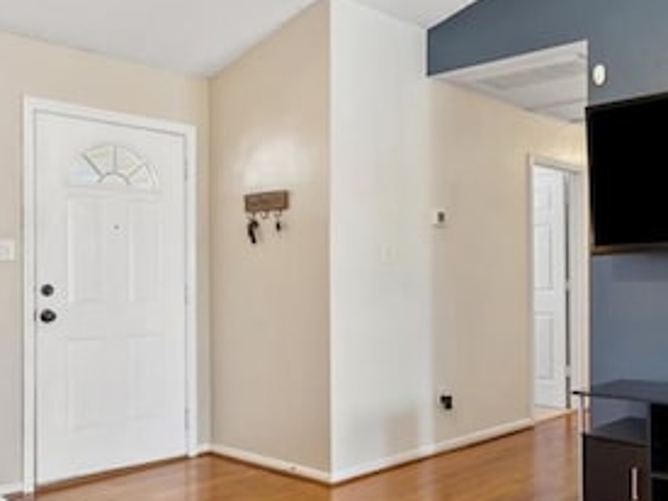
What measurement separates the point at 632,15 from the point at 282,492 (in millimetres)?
3087

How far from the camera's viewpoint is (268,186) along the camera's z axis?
4537mm

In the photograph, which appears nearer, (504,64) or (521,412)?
(504,64)

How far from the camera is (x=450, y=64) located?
4575mm

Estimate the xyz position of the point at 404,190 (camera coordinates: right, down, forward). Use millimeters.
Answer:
(456, -365, 4547)

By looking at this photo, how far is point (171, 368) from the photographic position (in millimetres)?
4763

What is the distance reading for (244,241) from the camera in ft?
15.5

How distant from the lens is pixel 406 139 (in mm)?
4579

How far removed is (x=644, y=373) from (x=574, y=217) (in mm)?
2588

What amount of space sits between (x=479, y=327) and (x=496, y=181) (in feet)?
3.44

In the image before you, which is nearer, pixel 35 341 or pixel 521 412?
pixel 35 341

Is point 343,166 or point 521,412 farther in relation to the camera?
point 521,412

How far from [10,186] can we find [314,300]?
1.69 meters

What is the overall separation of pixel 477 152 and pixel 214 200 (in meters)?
1.78

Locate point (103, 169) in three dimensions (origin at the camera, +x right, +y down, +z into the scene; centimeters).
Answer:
(-130, -46, 452)

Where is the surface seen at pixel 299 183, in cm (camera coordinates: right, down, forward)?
(-17, -38, 432)

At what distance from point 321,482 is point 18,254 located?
203cm

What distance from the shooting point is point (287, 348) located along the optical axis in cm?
438

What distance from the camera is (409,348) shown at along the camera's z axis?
4.53 meters

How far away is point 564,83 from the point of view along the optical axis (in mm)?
4795

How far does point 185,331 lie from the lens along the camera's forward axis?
4.84 meters
